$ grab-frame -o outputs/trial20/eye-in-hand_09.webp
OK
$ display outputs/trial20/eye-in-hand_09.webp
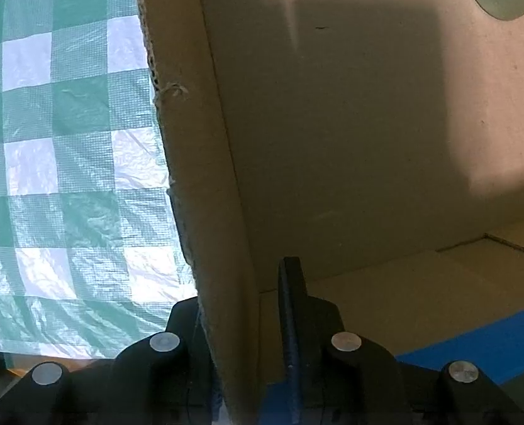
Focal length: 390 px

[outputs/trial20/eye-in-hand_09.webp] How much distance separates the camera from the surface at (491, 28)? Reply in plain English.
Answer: Roughly 6.6 inches.
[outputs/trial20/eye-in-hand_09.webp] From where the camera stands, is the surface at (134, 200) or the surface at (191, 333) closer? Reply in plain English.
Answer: The surface at (191, 333), I think.
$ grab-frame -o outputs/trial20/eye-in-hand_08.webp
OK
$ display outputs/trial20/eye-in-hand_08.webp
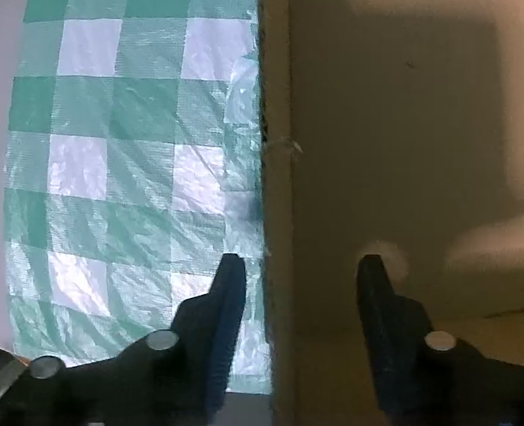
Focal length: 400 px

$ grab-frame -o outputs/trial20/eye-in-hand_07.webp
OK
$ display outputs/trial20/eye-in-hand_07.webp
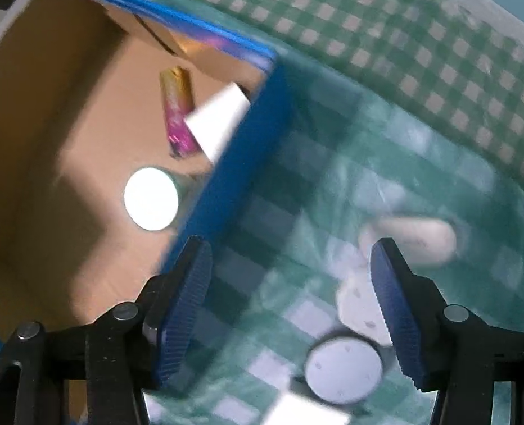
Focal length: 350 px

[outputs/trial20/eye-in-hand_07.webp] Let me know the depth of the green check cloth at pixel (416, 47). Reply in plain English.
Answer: I'd say 21.5 inches.
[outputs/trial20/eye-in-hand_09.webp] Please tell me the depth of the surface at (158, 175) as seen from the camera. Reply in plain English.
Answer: Approximately 7.1 inches.
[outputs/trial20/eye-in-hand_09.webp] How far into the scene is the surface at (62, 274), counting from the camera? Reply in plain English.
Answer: The camera is 7.4 inches from the surface at (62, 274).
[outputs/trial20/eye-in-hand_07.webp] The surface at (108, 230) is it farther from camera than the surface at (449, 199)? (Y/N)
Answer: Y.
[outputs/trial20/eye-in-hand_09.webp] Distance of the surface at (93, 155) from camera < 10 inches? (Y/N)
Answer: Y.
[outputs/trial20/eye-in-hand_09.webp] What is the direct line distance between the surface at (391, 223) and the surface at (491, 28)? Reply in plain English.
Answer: Around 4.9 inches, point to point.
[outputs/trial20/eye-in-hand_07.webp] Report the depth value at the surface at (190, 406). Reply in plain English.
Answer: Roughly 11.2 inches.
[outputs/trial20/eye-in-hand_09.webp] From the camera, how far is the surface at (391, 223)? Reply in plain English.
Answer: About 7.2 inches.
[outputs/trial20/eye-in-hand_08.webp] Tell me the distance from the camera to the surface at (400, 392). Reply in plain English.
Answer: About 2.9 inches.
